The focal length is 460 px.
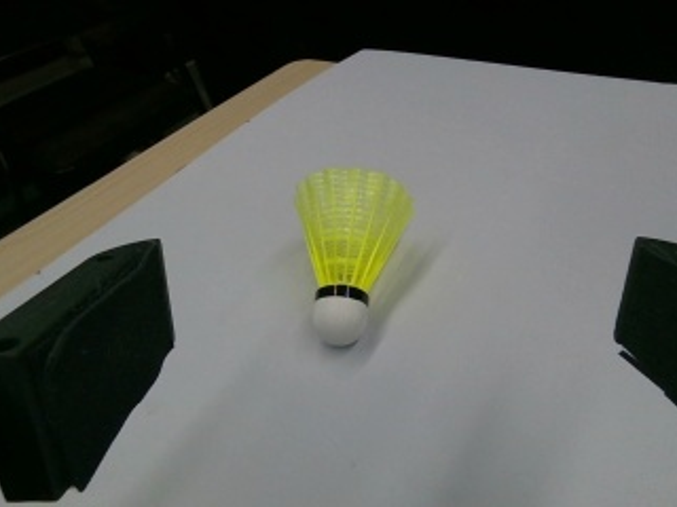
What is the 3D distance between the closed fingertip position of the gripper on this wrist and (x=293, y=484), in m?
0.12

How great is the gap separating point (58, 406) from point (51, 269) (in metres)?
0.28

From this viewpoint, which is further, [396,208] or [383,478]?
[396,208]

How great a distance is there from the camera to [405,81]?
43.8 centimetres

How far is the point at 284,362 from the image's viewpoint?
0.729 ft

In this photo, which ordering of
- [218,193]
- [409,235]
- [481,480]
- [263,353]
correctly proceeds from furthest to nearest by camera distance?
1. [218,193]
2. [409,235]
3. [263,353]
4. [481,480]

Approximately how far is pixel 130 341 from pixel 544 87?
0.42 metres

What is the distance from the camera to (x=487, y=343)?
21.5cm

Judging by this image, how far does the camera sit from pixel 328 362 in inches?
8.61

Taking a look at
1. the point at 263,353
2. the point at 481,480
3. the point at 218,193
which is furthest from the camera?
the point at 218,193

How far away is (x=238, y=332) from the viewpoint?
23.9 centimetres

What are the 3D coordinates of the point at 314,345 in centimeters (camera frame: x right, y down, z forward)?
(-1.2, 4.5, 22.7)

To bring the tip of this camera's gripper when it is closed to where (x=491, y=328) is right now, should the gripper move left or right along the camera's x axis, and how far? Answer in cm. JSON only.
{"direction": "right", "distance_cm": 5.9}

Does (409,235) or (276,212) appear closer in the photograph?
(409,235)

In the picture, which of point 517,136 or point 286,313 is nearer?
point 286,313

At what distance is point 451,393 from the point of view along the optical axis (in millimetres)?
198

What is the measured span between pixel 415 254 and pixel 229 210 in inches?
5.29

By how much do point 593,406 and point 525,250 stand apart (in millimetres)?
97

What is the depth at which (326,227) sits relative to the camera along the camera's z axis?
0.742ft

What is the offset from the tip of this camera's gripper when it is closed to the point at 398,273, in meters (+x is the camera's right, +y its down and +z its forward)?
(0.018, 0.009, 0.144)

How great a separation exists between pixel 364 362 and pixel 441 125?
0.23 meters

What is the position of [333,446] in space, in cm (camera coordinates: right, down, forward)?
(-0.2, 7.9, 18.8)

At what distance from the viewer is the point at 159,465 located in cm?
19.3

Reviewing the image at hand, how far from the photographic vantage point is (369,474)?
7.03 inches

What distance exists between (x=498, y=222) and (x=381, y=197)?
0.09 m

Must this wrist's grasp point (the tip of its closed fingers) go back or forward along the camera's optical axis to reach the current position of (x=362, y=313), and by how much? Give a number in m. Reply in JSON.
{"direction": "forward", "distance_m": 0.105}

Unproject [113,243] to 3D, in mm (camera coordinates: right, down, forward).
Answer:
(-147, -6, 308)
